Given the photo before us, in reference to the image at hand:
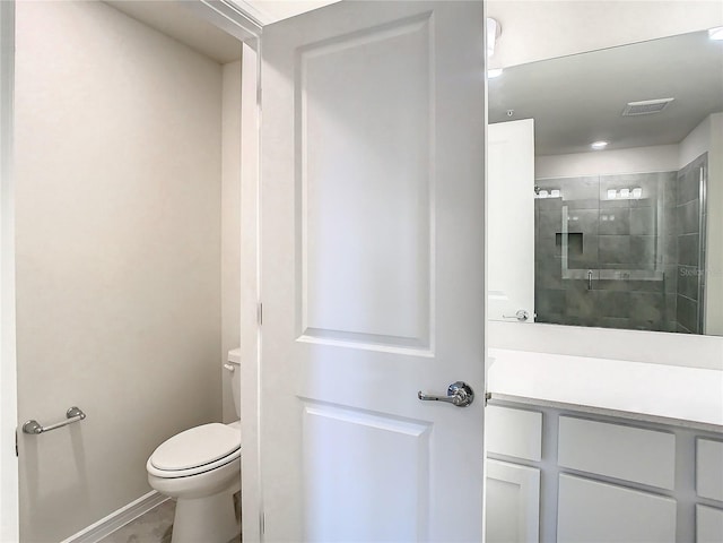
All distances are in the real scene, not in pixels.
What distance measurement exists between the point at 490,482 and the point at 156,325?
6.04ft

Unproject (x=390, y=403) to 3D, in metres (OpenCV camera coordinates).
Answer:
(0.09, 0.41, 1.30)

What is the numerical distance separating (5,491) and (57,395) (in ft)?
3.98

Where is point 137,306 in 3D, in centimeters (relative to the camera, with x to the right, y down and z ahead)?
(-117, 18, 219)

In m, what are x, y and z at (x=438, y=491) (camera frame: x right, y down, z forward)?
(0.23, 0.65, 1.24)

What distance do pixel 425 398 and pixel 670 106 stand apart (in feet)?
4.49

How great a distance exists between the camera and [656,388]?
134 cm

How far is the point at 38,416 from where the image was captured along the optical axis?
1781 millimetres

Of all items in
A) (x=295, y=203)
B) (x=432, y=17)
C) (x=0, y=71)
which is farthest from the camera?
(x=295, y=203)

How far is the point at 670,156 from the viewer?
1.52m

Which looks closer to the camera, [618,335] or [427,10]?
[427,10]

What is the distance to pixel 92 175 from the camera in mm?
1985

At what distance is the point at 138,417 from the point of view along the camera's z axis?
2211mm

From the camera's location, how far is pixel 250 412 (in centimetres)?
159

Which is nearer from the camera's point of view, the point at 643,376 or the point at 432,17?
the point at 432,17

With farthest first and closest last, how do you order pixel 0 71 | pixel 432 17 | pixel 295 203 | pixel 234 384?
pixel 234 384 > pixel 295 203 > pixel 432 17 > pixel 0 71

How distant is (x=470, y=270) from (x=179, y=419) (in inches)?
80.6

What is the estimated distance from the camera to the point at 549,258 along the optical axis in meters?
1.72

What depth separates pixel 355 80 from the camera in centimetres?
132

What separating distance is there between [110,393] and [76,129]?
4.14ft

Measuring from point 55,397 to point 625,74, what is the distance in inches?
105

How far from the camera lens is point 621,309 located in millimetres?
1597

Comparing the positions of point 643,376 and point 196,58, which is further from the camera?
point 196,58
